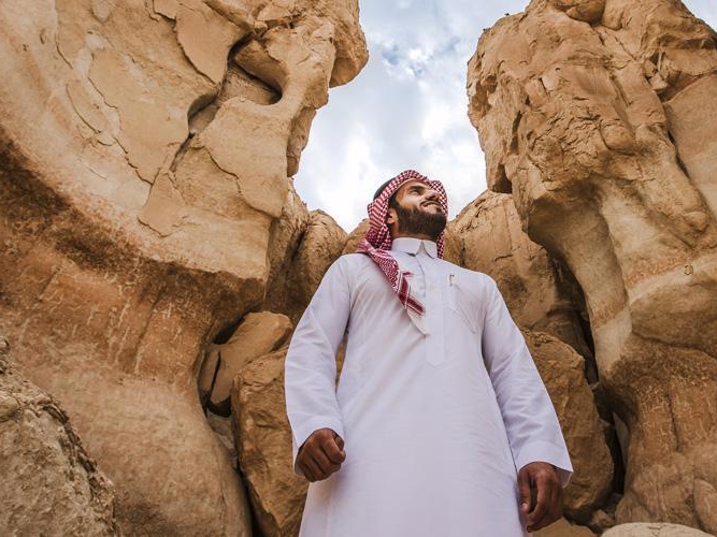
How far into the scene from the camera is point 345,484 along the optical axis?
2.28 meters

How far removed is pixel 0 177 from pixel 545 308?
6.18m

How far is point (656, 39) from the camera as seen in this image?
6609 mm

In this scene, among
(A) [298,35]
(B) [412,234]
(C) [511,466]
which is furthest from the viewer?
(A) [298,35]

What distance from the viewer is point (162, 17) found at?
5933 mm

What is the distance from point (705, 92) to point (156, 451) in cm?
615

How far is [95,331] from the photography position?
414 centimetres

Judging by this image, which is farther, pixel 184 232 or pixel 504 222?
pixel 504 222

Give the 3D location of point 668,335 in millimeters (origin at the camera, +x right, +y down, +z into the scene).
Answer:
(2645, 574, 4789)

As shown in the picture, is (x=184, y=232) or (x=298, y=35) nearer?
(x=184, y=232)

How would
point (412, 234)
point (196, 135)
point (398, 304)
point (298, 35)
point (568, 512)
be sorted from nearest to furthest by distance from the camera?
point (398, 304) < point (412, 234) < point (568, 512) < point (196, 135) < point (298, 35)

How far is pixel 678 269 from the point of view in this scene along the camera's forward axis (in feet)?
15.8

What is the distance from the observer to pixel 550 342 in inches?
209

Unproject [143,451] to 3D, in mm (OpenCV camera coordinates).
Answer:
(-1336, 1148, 3771)

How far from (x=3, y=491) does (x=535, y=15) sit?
26.4 feet

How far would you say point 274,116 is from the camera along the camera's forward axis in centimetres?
613

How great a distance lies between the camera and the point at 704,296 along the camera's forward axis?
4.58 metres

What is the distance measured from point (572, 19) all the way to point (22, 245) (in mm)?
6868

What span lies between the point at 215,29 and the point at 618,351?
5331mm

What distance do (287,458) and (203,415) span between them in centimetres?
79

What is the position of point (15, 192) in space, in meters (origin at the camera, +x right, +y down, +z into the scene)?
(-2.27, -0.50, 4.08)

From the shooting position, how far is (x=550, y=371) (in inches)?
192

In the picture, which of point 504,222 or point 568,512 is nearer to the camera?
point 568,512
